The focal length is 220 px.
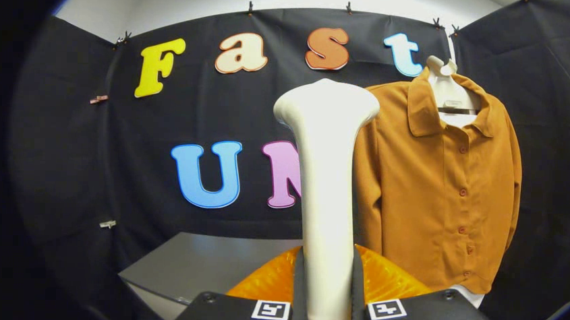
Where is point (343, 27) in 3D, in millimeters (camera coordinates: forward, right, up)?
(878, 249, 750)

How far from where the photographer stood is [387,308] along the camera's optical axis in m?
0.058

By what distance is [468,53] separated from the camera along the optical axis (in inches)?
31.03

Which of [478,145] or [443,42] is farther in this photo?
[443,42]

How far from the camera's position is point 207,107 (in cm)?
86.4

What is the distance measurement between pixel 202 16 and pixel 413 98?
1.122m

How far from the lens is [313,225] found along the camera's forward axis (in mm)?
125

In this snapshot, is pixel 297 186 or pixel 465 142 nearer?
pixel 465 142

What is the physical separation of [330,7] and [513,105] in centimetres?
107.9

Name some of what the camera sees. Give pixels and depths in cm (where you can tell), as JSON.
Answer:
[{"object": "brown button-up shirt", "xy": [442, 184], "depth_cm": 34.2}, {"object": "white hanger", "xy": [447, 86]}, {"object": "white garment steamer", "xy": [327, 197], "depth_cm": 12.8}]

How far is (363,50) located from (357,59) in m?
0.071

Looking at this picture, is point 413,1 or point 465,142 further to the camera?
point 413,1

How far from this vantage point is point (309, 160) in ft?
0.457

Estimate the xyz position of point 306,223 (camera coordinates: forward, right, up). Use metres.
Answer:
(0.129, 0.012, -0.044)

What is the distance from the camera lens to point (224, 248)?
50.9 cm

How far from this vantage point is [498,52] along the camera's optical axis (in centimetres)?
54.4

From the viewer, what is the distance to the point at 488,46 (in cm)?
60.1

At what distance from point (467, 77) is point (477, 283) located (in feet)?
3.980
